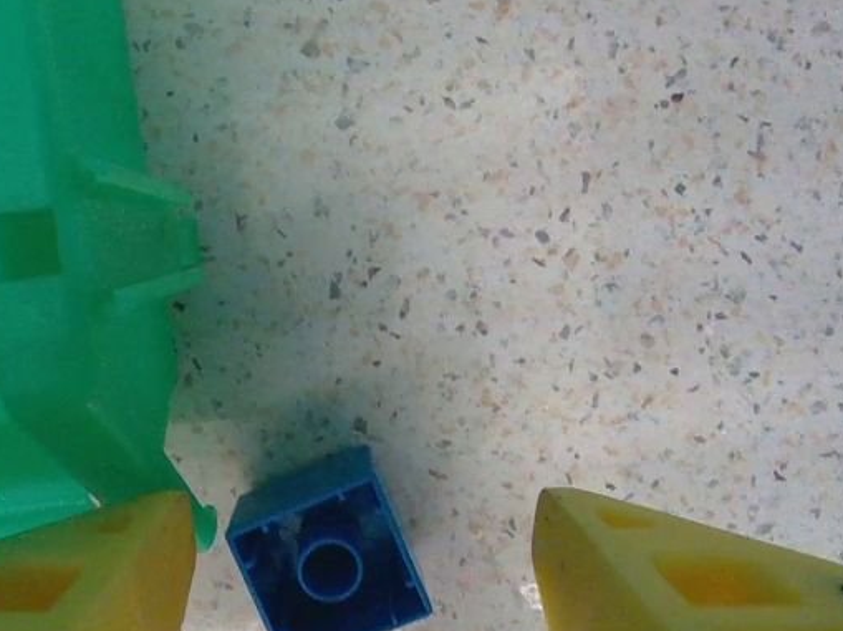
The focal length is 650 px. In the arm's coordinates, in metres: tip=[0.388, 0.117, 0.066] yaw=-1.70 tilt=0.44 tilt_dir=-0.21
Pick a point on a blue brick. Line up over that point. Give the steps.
Blue brick: pixel (328, 553)
Where the gripper would land: (352, 442)
Gap right in the picture ≈ -0.005 m
Gap up in the picture ≈ -0.023 m
Picture right, in the arm's axes = (cos(yaw), sin(yaw)) = (cos(-1.70), sin(-1.70)) = (-0.129, -0.992)
Picture up, in the arm's axes = (-sin(yaw), cos(yaw)) = (0.992, -0.129)
Move = gap right × picture right + gap up × picture up = -0.005 × (-0.129, -0.992) + (-0.023) × (0.992, -0.129) = (-0.022, 0.008) m
New position = tip + move = (0.388, 0.117) + (-0.022, 0.008) = (0.366, 0.125) m
Distance to move = √((-0.022)² + 0.008²) = 0.023 m
Lined up before moving (within 0.02 m)? 0.023 ≥ 0.02, so no
